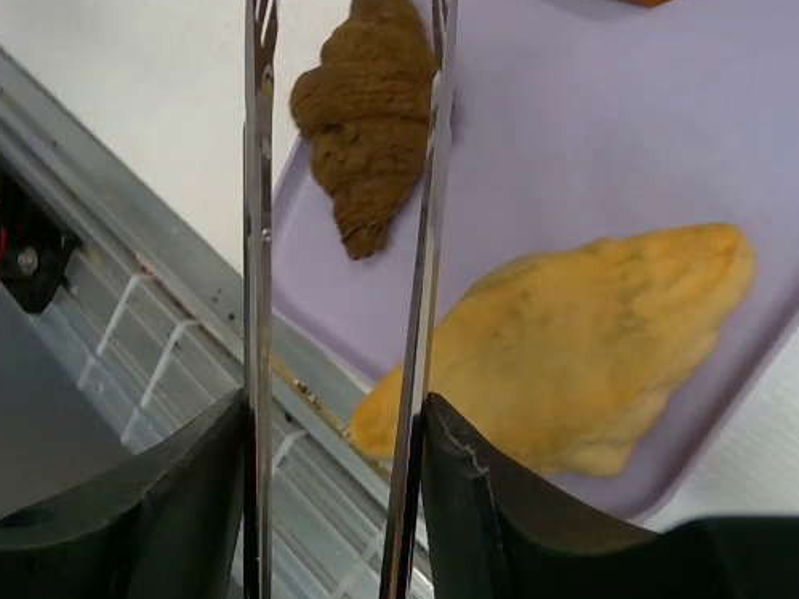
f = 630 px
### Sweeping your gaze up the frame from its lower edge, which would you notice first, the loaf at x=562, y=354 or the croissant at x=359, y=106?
The loaf.

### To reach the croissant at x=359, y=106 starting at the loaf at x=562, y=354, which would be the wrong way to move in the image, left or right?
Right.

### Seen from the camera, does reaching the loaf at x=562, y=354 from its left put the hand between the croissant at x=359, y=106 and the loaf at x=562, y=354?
Yes.

